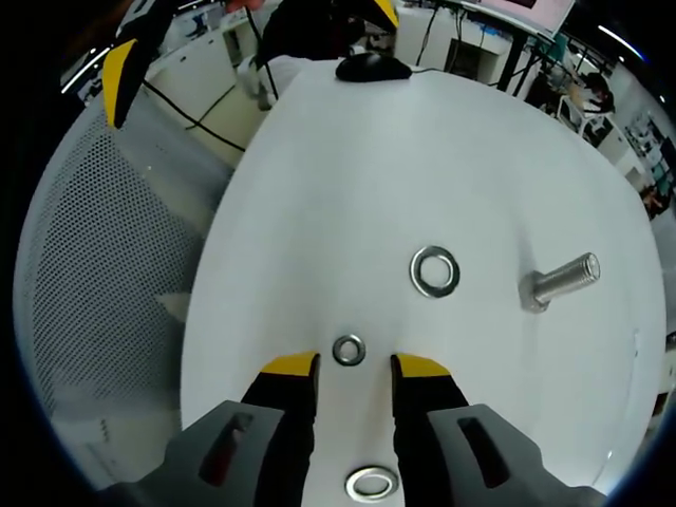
**Determine whether the spot at x=429, y=213 is positioned at a distance of less than 10cm from the camera. Reply YES or NO.**
NO

**Depth reading at the spot at x=509, y=257? No need to be exact.**
roughly 14cm

**Say the depth of the spot at x=233, y=276. No need to be exact.**
roughly 14cm

**What's the camera depth reading for the spot at x=394, y=265? No need to be exact.**
roughly 14cm

**The spot at x=509, y=257 to the spot at x=331, y=232, how far? No need to be exact.**
roughly 14cm

**How far apart are the spot at x=429, y=213 and the spot at x=233, y=276 in real space, point to point? No need to be exact.**
roughly 15cm

**I'm trying to tell which is farther from the camera, the spot at x=537, y=211 or the spot at x=167, y=153.**
the spot at x=537, y=211

**camera to the spot at x=331, y=232 distance pls
No need to be exact.**
roughly 15cm

